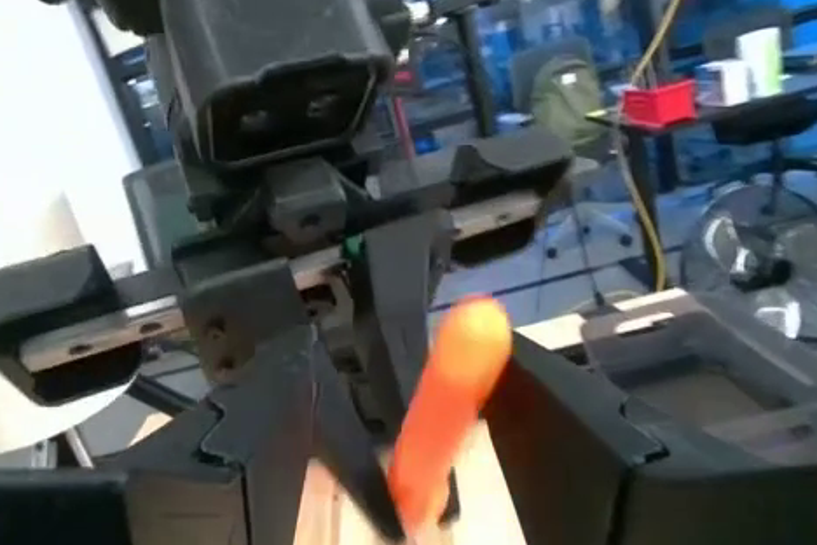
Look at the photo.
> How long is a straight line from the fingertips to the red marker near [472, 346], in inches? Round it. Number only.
1
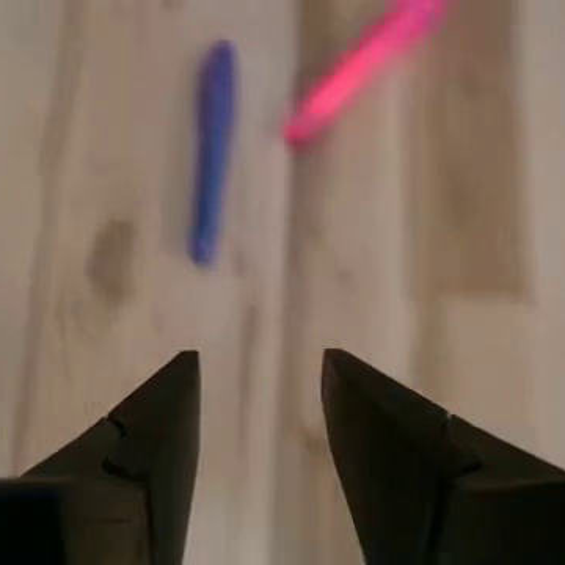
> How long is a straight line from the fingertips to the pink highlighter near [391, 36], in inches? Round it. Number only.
6
